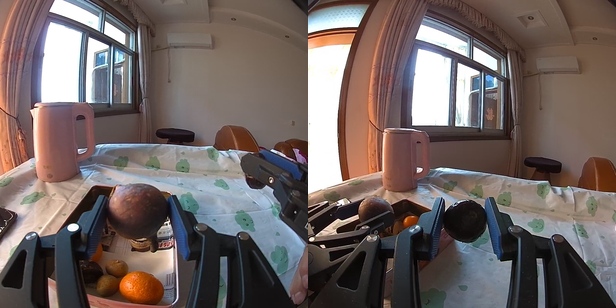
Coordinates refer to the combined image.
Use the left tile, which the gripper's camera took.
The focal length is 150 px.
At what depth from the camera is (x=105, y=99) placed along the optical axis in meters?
1.75

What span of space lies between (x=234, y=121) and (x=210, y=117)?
45.0cm

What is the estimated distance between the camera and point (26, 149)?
66.0 cm

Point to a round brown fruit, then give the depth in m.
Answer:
(137, 211), 0.093 m

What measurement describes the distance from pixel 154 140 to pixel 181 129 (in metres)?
0.52

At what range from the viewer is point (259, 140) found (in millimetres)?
2169

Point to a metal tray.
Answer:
(83, 208)

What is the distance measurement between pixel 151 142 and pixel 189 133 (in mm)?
718

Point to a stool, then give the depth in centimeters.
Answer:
[174,134], 210.0 centimeters

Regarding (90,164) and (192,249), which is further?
(90,164)

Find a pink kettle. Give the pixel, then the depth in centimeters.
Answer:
(61,140), 33.1 centimeters

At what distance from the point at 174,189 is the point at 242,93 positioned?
8.350ft

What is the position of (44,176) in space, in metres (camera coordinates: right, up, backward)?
(-0.294, -0.059, -0.320)

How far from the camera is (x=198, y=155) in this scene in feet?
1.55

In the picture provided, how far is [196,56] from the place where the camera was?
83.78 inches

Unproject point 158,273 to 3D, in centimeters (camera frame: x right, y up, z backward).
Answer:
(1.1, -14.9, -14.3)

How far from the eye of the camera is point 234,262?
0.05 m

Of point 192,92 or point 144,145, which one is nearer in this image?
point 144,145

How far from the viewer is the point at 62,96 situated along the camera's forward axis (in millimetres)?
1111

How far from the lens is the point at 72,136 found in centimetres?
35.8

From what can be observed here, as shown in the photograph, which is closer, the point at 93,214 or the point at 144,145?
the point at 93,214
